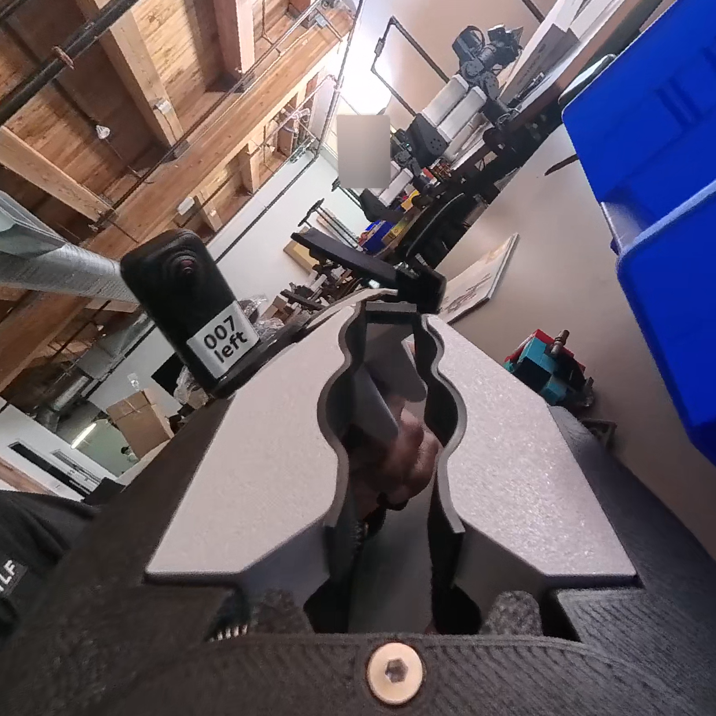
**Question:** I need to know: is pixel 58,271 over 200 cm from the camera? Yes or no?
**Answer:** Yes.

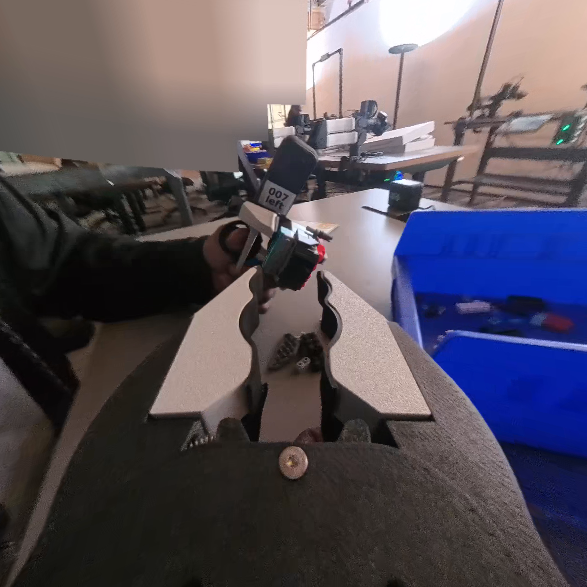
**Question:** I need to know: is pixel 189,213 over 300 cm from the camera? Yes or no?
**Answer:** No.

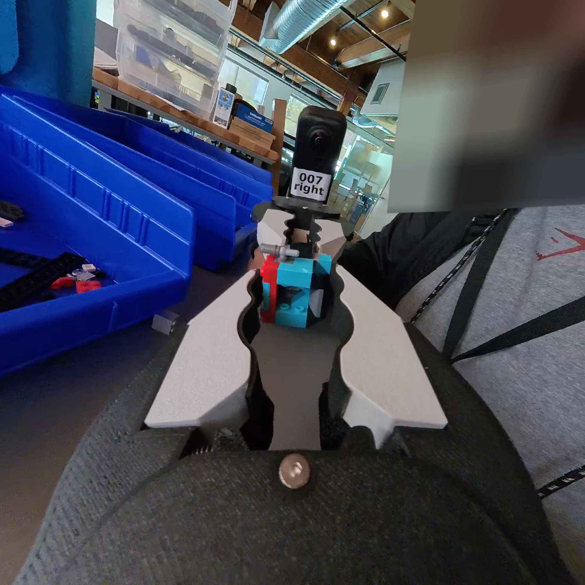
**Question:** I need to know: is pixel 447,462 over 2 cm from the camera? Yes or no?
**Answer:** Yes.

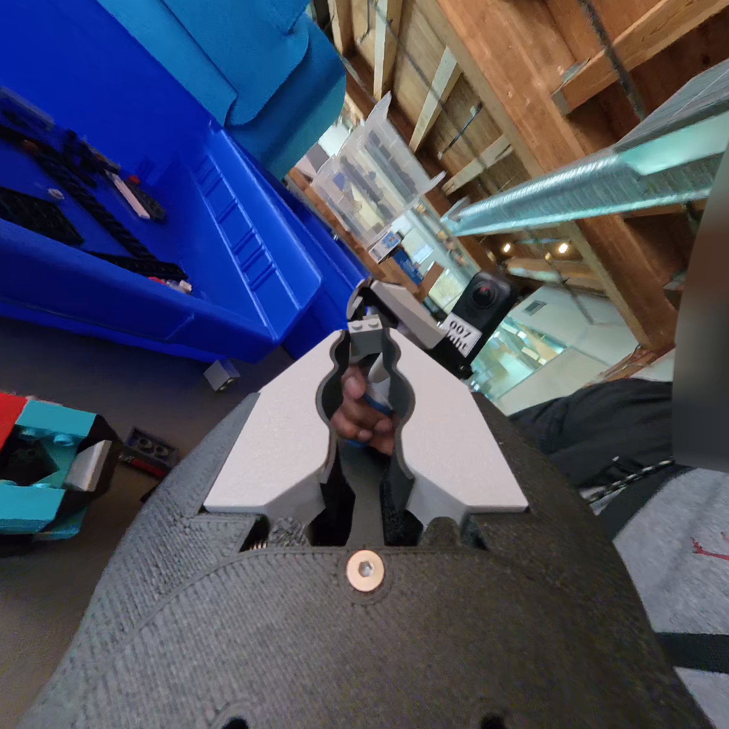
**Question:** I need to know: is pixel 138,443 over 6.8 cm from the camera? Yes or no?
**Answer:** Yes.

